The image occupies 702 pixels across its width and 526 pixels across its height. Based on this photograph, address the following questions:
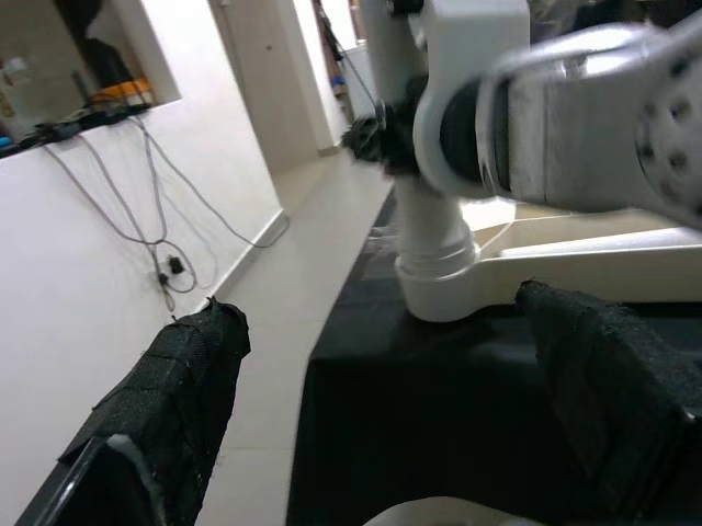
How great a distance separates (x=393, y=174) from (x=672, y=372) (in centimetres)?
23.9

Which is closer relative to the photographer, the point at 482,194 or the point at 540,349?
the point at 540,349

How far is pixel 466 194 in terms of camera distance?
223mm

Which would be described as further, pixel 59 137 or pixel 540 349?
pixel 59 137

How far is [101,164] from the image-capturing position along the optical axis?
125.8 centimetres

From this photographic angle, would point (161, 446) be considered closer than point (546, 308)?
Yes

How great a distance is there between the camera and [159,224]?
4.725 feet

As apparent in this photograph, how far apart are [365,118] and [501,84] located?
11.9 cm

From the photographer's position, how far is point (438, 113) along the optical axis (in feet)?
0.671

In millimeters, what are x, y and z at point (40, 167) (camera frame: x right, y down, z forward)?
(-767, -225, 1091)

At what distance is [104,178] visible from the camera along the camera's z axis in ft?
4.135

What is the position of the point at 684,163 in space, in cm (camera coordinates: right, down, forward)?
(9.1, -2.6, 12.1)

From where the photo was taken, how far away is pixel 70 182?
3.811 ft

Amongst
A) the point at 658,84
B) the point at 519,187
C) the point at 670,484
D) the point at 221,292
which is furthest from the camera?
the point at 221,292

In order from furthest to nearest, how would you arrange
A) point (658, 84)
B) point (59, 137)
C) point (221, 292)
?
point (221, 292)
point (59, 137)
point (658, 84)

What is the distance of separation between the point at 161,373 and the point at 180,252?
1.544 m

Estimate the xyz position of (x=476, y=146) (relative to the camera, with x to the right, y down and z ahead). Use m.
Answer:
(0.052, -0.048, 0.188)

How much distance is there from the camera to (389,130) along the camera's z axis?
10.05 inches

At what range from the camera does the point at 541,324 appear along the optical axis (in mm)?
97

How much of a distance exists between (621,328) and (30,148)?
4.406ft

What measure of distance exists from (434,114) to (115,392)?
0.571 feet

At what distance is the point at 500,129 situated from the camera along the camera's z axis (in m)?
0.171

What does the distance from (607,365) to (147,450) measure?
7.3 cm
